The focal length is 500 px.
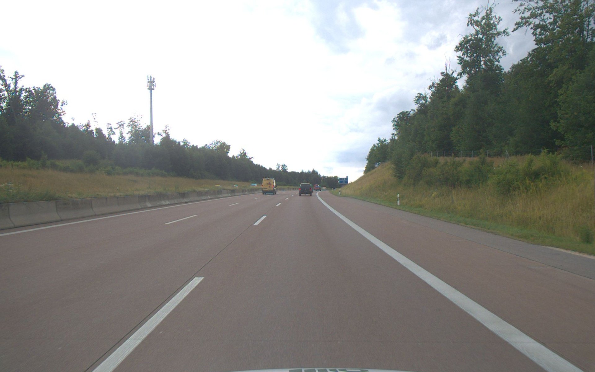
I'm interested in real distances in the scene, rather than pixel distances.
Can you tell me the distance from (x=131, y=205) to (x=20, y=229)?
1276 centimetres

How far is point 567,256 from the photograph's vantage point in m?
11.3

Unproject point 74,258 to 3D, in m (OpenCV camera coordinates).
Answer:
(-4.69, 1.48, 10.29)

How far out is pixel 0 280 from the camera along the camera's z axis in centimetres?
798

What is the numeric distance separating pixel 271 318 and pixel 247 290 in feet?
5.02

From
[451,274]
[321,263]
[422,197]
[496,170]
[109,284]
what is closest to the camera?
[109,284]

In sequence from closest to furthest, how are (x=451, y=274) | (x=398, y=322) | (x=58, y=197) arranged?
1. (x=398, y=322)
2. (x=451, y=274)
3. (x=58, y=197)

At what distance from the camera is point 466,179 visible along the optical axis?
3465 cm

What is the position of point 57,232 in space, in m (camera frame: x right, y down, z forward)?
(-7.80, 1.49, 15.94)

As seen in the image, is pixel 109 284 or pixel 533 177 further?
pixel 533 177

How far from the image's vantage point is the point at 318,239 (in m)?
14.3

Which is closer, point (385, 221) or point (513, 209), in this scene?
point (385, 221)

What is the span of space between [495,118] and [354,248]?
189 ft

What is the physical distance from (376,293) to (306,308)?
141cm

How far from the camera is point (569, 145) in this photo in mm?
38682

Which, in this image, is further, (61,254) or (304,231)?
(304,231)

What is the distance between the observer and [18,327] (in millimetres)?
5336

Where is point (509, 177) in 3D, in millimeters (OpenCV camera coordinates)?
(10605, -265, 25590)

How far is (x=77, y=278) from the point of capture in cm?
809

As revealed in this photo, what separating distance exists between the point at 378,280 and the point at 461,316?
2281 millimetres

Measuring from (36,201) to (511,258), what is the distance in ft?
56.0

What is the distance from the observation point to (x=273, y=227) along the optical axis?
18.3m

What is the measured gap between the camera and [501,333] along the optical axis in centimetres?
524
